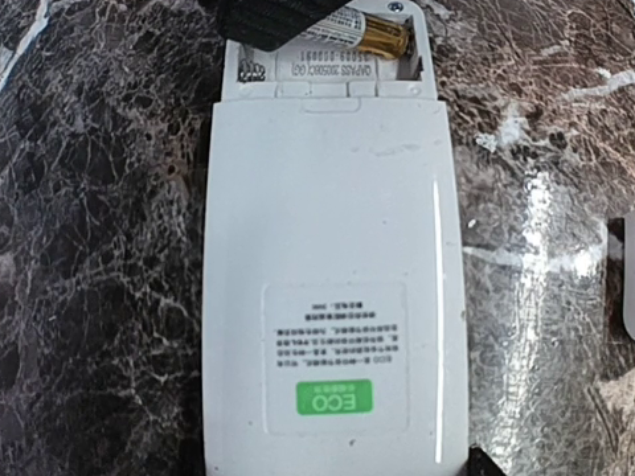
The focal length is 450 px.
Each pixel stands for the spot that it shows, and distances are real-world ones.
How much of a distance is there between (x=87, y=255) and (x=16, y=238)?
0.086 ft

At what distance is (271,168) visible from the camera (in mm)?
95

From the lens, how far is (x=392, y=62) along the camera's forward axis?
0.107m

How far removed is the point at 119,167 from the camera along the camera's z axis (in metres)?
0.114

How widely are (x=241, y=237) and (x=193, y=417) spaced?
46mm

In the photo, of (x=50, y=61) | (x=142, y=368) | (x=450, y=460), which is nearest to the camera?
(x=450, y=460)

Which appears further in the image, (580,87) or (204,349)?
(580,87)

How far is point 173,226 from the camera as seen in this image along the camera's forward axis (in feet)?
0.363

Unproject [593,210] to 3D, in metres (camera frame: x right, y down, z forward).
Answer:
(0.077, -0.008, 0.110)

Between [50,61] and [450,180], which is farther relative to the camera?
[50,61]

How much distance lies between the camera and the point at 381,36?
104 millimetres

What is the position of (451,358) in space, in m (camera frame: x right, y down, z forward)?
(0.027, 0.024, 0.086)

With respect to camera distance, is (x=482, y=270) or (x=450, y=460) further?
(x=482, y=270)

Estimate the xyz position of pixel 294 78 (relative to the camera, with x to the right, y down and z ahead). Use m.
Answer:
(-0.006, -0.038, 0.104)

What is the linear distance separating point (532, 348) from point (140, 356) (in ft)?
0.319

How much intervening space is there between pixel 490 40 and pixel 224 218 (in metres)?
0.096

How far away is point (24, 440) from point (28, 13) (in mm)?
143

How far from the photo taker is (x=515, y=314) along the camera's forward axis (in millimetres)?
105

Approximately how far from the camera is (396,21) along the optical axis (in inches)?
4.32

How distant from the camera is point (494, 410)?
0.100 metres

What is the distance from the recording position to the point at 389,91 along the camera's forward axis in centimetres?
10.1

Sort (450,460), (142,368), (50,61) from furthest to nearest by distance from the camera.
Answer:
(50,61) > (142,368) > (450,460)
